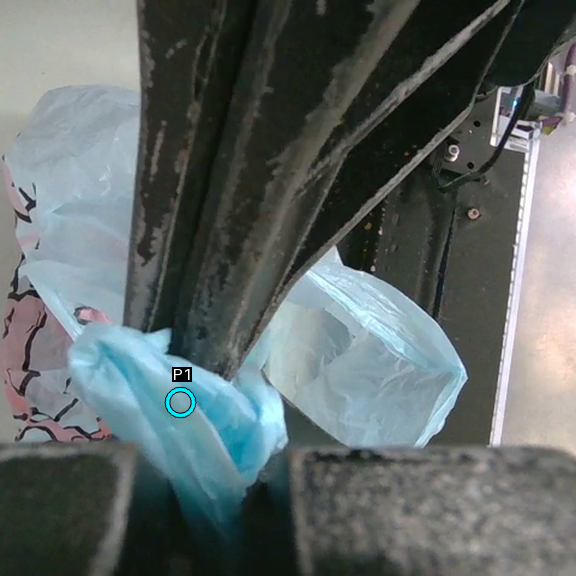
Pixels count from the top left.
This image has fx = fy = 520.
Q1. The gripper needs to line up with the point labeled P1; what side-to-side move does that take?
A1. 0.5 cm to the left

